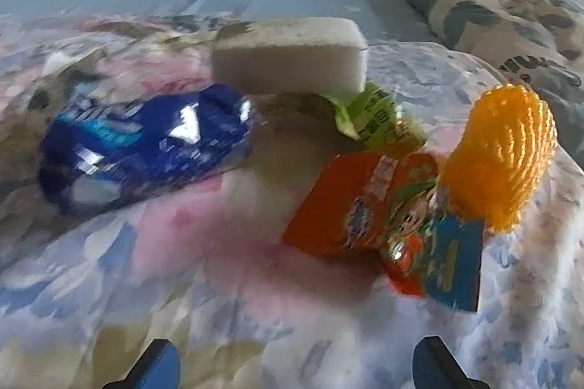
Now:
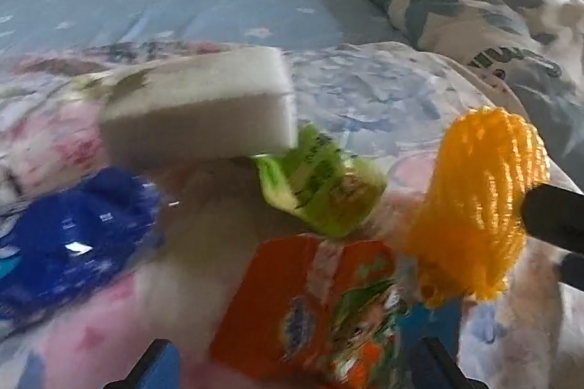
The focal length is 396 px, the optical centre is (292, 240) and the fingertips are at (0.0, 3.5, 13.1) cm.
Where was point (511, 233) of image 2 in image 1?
[524, 172]
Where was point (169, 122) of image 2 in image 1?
[272, 56]
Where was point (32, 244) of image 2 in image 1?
[152, 127]
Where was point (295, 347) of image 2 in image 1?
[356, 235]
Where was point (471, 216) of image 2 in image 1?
[494, 152]
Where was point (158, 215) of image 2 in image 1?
[252, 127]
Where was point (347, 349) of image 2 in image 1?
[399, 232]
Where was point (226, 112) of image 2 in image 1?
[319, 55]
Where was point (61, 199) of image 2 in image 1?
[179, 98]
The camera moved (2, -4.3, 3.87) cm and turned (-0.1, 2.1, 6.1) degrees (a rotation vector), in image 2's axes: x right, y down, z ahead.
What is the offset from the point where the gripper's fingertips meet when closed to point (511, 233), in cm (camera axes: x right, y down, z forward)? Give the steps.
Same point in image 1: (524, 172)
Lens distortion: too large to triangulate
Depth by eye ≈ 13.7 cm
Right of the camera ≈ 8.5 cm
Down from the camera ≈ -0.3 cm
From the fingertips = (right, down, depth) - fingertips = (8.5, -0.3, 13.7) - (0.0, 3.5, 13.1) = (8.5, -3.8, 0.6) cm
Between the fingers? no
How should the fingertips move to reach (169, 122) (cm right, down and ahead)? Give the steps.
Same point in image 1: (272, 56)
Lens distortion: large, but it mostly cancels out here
Corrected for the turn = (272, 56) rotated by (0.1, -2.1, -6.1) degrees = (238, 58)
Disparity in x = 238 - 169 = 69 px
Pixels from centre = 238 - 292 = -54 px
Depth = (focal length * move right - pixels from centre * move ahead) / disparity = (396 * 2 - (-54) * 3.87) / 69 = (792 - (-208.98)) / 69 = 1000.98 / 69 = 14.5 cm
Right of the camera ≈ -4.8 cm
Down from the camera ≈ -4.7 cm
From the fingertips = (right, down, depth) - fingertips = (-4.8, -4.7, 14.5) - (0.0, 3.5, 13.1) = (-4.8, -8.2, 1.4) cm
Between the fingers? no
